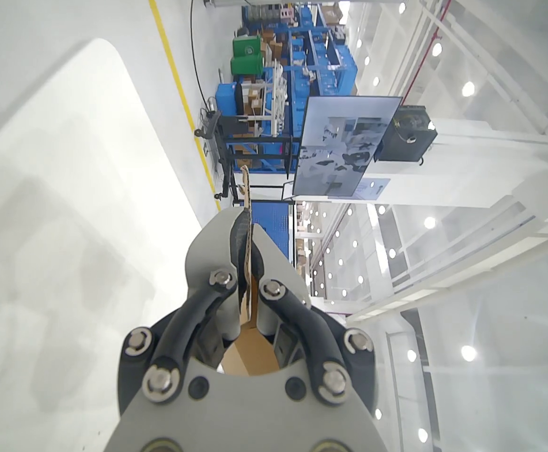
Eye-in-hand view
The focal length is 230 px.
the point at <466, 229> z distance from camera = 4055 mm
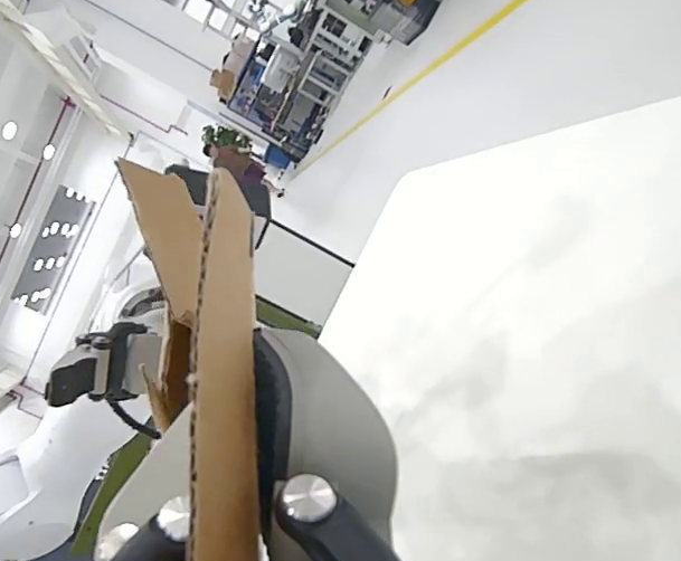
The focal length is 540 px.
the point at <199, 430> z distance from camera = 83 mm
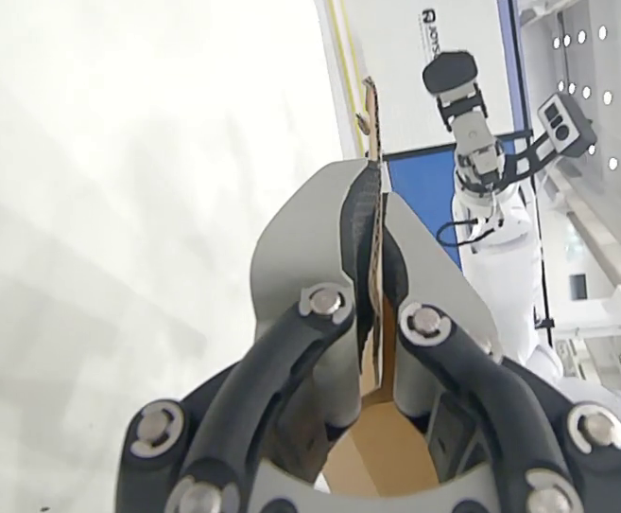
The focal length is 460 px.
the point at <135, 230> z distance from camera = 316 mm
